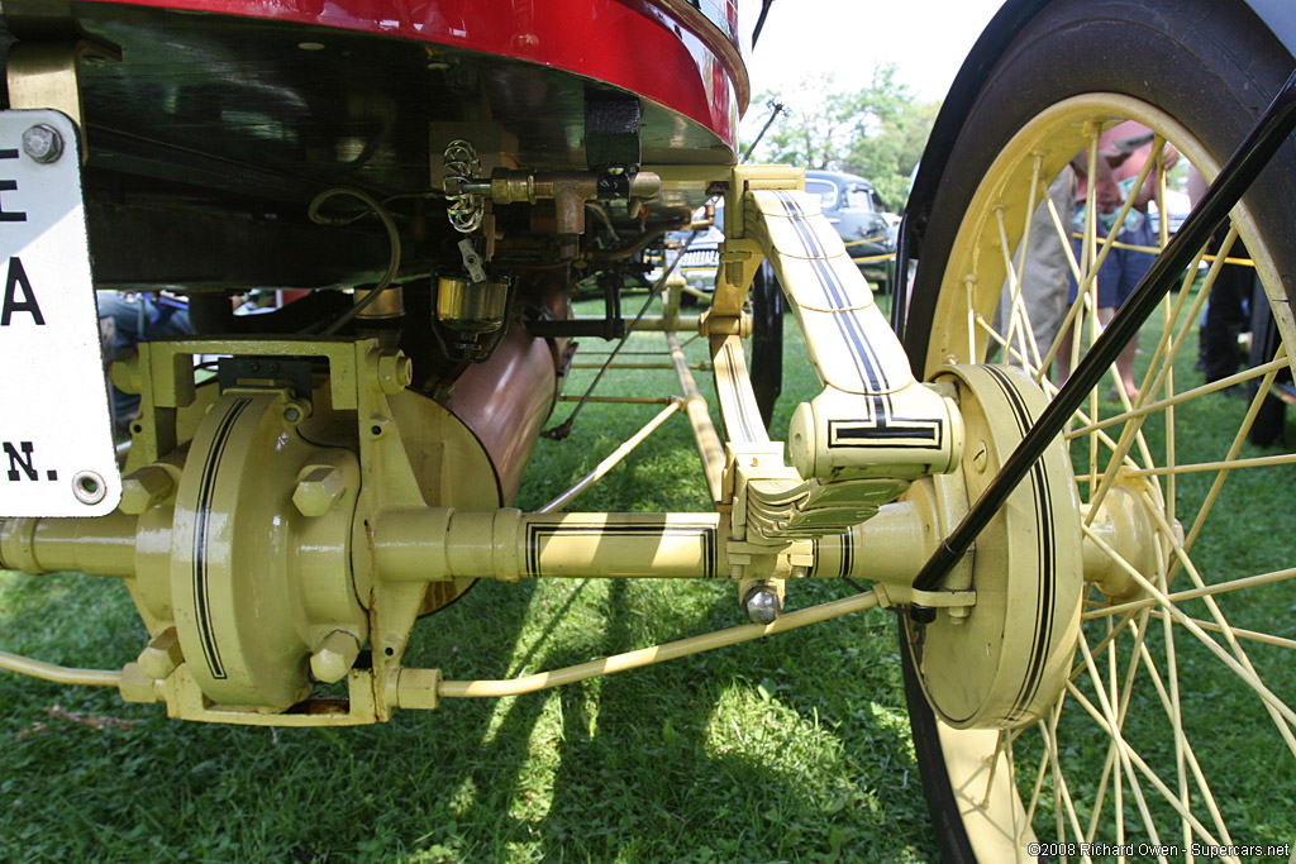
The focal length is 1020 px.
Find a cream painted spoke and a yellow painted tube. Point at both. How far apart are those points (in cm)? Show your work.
Cream painted spoke: at (1146, 392), depth ≈ 96.8 cm
Yellow painted tube: at (658, 653), depth ≈ 104.4 cm
Difference in the image plane ≈ 53.0 cm
Depth difference = 104.4 - 96.8 = 7.6 cm
Distance = sqrt(difference in the image plane^2 + depth difference^2) = sqrt(53.0^2 + 7.6^2) = 53.5 cm
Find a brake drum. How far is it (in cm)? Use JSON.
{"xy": [1006, 571], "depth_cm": 89.1}
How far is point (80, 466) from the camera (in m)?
0.712
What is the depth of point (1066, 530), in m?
0.883
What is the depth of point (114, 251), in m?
1.111
